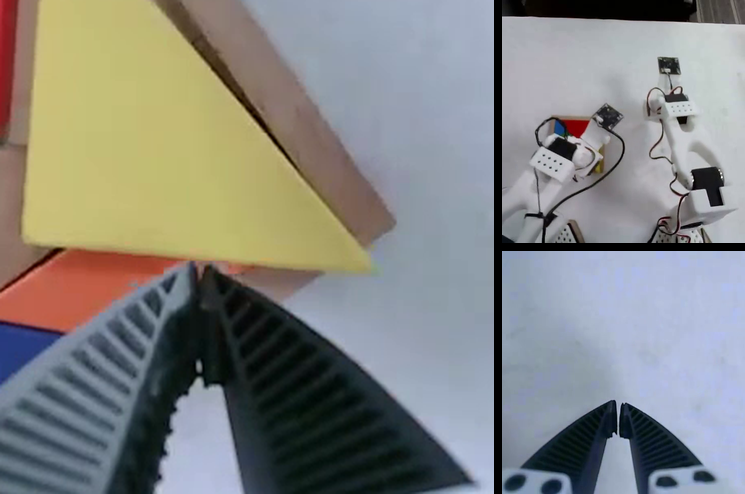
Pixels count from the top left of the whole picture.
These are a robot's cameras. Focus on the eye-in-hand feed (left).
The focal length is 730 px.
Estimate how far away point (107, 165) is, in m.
0.15
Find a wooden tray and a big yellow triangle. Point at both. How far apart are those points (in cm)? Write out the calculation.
Wooden tray: at (209, 11), depth ≈ 14.5 cm
Big yellow triangle: at (145, 123), depth ≈ 14.8 cm
Gap in the image plane ≈ 2.6 cm
Depth gap = 14.8 - 14.5 = 0.3 cm
Total distance = √(gap in the image plane² + depth gap²) = √(2.6² + 0.3²) = 2.6 cm
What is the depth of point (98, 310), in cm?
15.5
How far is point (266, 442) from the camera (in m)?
0.09
